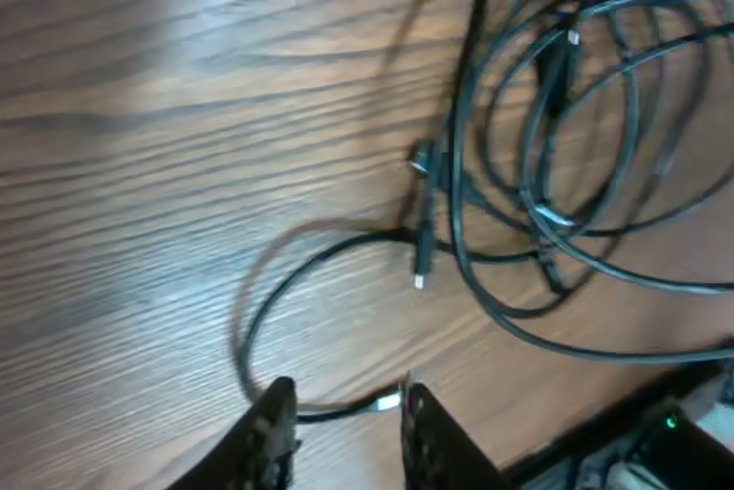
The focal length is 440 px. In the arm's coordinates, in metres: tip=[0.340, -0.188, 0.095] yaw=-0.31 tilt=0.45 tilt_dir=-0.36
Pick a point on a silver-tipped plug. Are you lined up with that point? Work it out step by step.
Silver-tipped plug: at (388, 400)
Going straight down, the gripper lands at: (242, 219)
Offset right in the picture ≈ 0.075 m
Offset up in the picture ≈ -0.137 m
Picture right, in the arm's axes = (cos(yaw), sin(yaw)) = (cos(-0.31), sin(-0.31)) = (0.952, -0.305)
Picture up, in the arm's axes = (-sin(yaw), cos(yaw)) = (0.305, 0.952)
Move = offset right × picture right + offset up × picture up = 0.075 × (0.952, -0.305) + (-0.137) × (0.305, 0.952) = (0.030, -0.153) m
Target = tip + move = (0.340, -0.188) + (0.030, -0.153) = (0.370, -0.341) m
Length of the move = √(0.030² + (-0.153)²) = 0.156 m
Lined up (within 0.02 m)? 0.156 ≥ 0.02, so no
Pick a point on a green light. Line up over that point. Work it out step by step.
Green light: at (670, 423)
Going straight down, the gripper lands at: (242, 219)
Offset right in the picture ≈ 0.359 m
Offset up in the picture ≈ -0.256 m
Picture right, in the arm's axes = (cos(yaw), sin(yaw)) = (cos(-0.31), sin(-0.31)) = (0.952, -0.305)
Picture up, in the arm's axes = (-sin(yaw), cos(yaw)) = (0.305, 0.952)
Move = offset right × picture right + offset up × picture up = 0.359 × (0.952, -0.305) + (-0.256) × (0.305, 0.952) = (0.264, -0.353) m
Target = tip + move = (0.340, -0.188) + (0.264, -0.353) = (0.604, -0.541) m
Length of the move = √(0.264² + (-0.353)²) = 0.441 m
Lined up before the move (within 0.02 m)? 0.441 ≥ 0.02, so no
